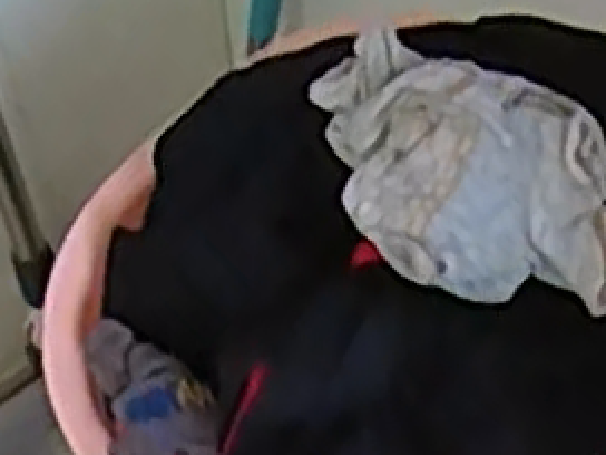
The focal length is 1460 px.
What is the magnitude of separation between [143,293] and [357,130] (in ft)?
0.45

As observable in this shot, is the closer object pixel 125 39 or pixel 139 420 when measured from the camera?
pixel 139 420

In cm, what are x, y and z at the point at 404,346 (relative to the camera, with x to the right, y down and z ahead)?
(3.2, 3.7, 45.5)

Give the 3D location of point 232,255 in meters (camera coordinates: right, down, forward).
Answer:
(-0.024, 0.009, 0.506)

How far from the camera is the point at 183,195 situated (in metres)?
0.55

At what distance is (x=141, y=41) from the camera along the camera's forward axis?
1.03m

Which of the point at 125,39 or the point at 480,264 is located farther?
the point at 125,39

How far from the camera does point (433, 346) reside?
46.0 centimetres

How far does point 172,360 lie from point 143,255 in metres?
0.05

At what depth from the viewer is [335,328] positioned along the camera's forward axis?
451 mm

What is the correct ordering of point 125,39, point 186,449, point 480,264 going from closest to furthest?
point 480,264 < point 186,449 < point 125,39

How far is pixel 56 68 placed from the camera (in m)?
1.00

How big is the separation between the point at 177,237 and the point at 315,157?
0.08 m

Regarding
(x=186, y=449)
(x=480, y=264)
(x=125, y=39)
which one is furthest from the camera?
(x=125, y=39)

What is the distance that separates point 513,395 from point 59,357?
0.20 m

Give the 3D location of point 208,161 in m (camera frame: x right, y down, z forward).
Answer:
(-0.035, -0.024, 0.540)

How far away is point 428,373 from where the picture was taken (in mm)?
455

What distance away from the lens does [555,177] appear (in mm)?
453

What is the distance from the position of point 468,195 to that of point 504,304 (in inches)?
1.95

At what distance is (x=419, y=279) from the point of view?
45.4cm

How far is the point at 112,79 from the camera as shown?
3.403 ft

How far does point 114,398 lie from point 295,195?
0.11m
